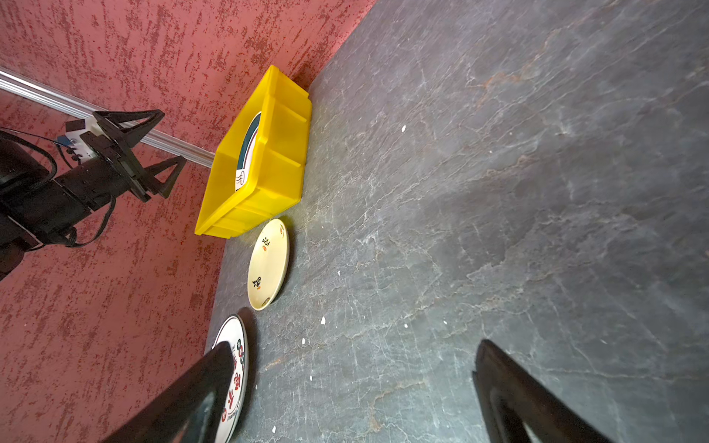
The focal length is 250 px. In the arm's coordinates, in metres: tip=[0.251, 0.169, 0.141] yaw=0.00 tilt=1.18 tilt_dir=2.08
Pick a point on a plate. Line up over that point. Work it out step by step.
Plate: pixel (269, 256)
Spot straight below the gripper: (493, 353)
Error right in the image ~ -0.368 m
Error up in the image ~ 0.155 m
Image right, in the arm's axes = (cos(yaw), sin(yaw)) = (cos(0.00), sin(0.00)) = (1.000, 0.000)
Image up, in the arm's axes = (-sin(yaw), cos(yaw)) = (0.000, 1.000)
Move = error right * image right + error up * image up = -0.368 * (1.000, 0.000) + 0.155 * (0.000, 1.000) = (-0.368, 0.155) m
New position = tip + move = (0.251, 0.169) + (-0.368, 0.155) = (-0.117, 0.324) m
Length of the move = sqrt((-0.368)**2 + 0.155**2) = 0.399 m
Already lined up (within 0.02 m)? 0.399 >= 0.02, so no
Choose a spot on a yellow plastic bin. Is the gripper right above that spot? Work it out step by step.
Yellow plastic bin: pixel (286, 146)
Spot straight below the gripper: (493, 353)
Error right in the image ~ -0.250 m
Error up in the image ~ 0.304 m
Image right, in the arm's axes = (cos(yaw), sin(yaw)) = (cos(0.00), sin(0.00)) = (1.000, 0.000)
Image up, in the arm's axes = (-sin(yaw), cos(yaw)) = (0.000, 1.000)
Move = error right * image right + error up * image up = -0.250 * (1.000, 0.000) + 0.304 * (0.000, 1.000) = (-0.250, 0.304) m
New position = tip + move = (0.251, 0.169) + (-0.250, 0.304) = (0.001, 0.473) m
Length of the move = sqrt((-0.250)**2 + 0.304**2) = 0.394 m
Lined up (within 0.02 m)? 0.394 >= 0.02, so no
